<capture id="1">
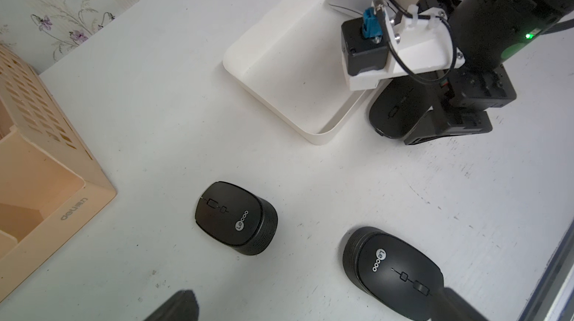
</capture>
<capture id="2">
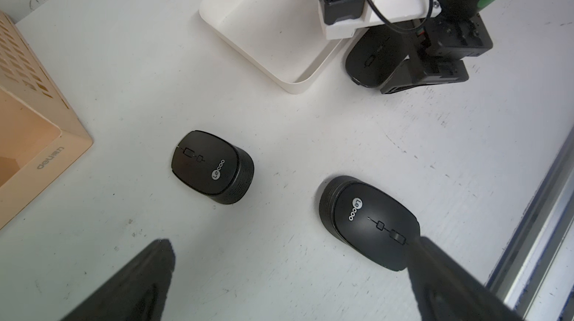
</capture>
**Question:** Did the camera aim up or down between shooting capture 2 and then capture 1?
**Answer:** up

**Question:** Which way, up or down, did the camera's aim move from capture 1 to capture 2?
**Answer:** down

